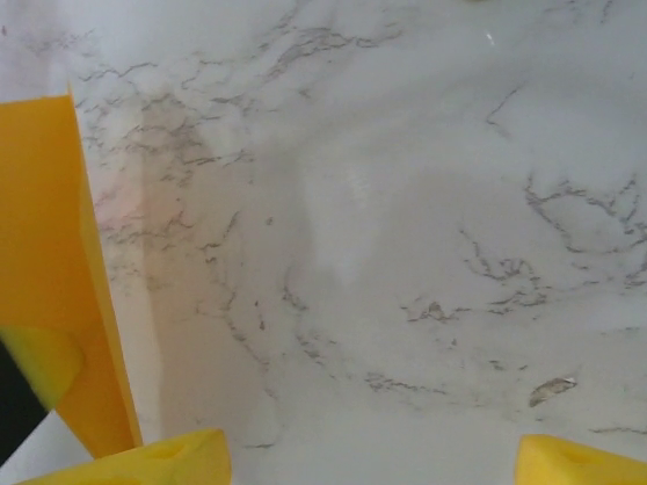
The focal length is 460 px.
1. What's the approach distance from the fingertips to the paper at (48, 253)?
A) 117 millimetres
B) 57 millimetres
A) 117 millimetres
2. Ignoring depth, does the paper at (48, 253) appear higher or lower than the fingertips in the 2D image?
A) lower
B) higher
B) higher
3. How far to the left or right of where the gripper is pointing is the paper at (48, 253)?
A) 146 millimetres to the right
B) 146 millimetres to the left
B) 146 millimetres to the left
